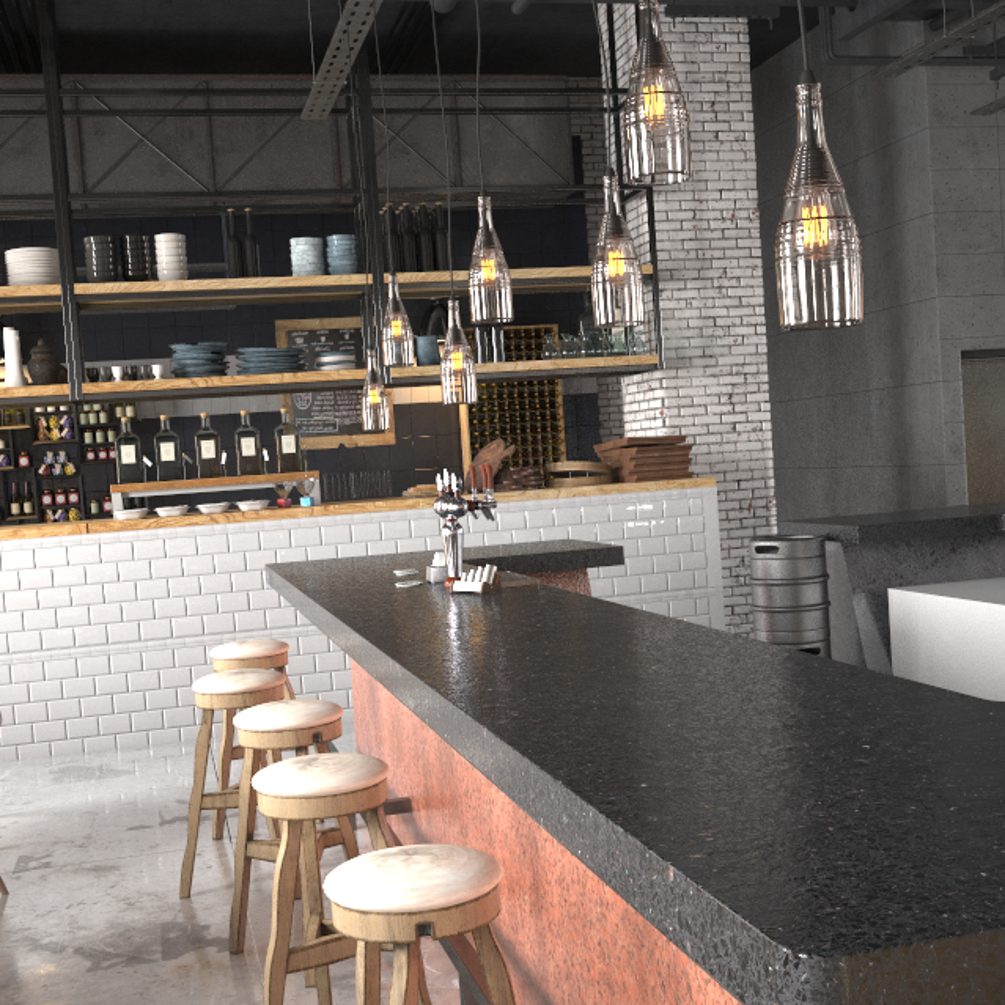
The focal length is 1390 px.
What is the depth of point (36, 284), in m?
8.63
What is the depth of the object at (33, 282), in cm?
864.6
